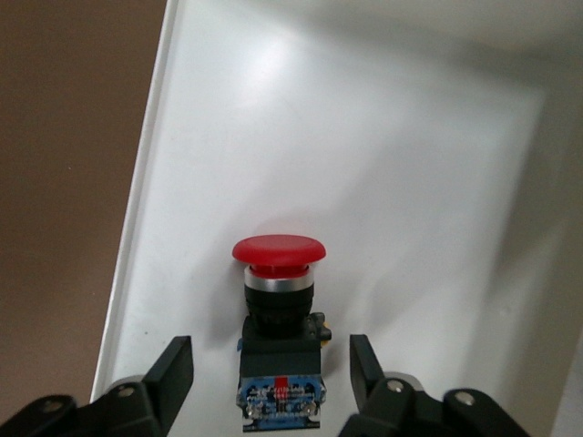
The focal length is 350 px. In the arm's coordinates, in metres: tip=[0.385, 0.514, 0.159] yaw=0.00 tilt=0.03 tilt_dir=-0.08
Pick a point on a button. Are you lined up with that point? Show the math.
Button: pixel (278, 320)
Where the gripper would land: (270, 348)
Gap right in the picture ≈ 0.004 m
Gap up in the picture ≈ 0.021 m
Picture right, in the arm's axes = (cos(yaw), sin(yaw)) = (cos(0.00), sin(0.00)) = (1.000, 0.000)
Picture up, in the arm's axes = (-sin(yaw), cos(yaw)) = (0.000, 1.000)
Move = gap right × picture right + gap up × picture up = 0.004 × (1.000, 0.000) + 0.021 × (0.000, 1.000) = (0.004, 0.021) m
Target = tip + move = (0.385, 0.514) + (0.004, 0.021) = (0.389, 0.535) m
Distance to move = √(0.004² + 0.021²) = 0.021 m
Lined up (within 0.02 m)? 0.021 ≥ 0.02, so no
